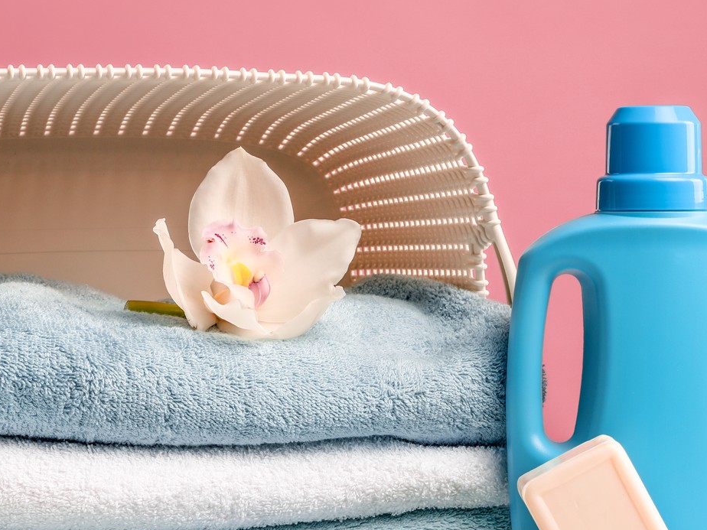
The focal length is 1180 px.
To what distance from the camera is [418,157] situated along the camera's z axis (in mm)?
736

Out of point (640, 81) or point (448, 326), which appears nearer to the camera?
point (448, 326)

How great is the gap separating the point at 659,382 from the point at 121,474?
27 cm

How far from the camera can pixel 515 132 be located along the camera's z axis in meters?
1.05

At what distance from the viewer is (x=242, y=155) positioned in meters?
0.66

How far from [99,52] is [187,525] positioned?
53 centimetres

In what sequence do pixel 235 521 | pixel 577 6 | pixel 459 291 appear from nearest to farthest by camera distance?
pixel 235 521
pixel 459 291
pixel 577 6

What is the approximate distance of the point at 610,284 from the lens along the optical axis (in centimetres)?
59

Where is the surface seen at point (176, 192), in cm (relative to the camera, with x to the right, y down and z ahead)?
(-13, -5, 83)

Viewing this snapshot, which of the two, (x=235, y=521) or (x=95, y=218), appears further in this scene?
(x=95, y=218)

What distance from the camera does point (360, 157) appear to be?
31.3 inches

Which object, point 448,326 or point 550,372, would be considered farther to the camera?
point 550,372

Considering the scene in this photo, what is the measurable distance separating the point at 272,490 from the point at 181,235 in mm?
303

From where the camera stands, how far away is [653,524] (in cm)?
55

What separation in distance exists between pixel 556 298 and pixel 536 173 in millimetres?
114

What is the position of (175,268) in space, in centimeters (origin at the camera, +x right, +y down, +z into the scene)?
(-9, 0, 61)

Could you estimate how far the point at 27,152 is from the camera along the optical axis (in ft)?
2.63

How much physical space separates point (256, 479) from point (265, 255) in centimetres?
13

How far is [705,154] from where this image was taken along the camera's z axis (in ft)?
3.47

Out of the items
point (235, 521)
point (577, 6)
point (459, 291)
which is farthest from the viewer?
point (577, 6)

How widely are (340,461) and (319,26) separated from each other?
1.74 ft

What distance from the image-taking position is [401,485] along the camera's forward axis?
1.95 ft

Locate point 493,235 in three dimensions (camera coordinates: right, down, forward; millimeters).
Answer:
(83, -17, 698)
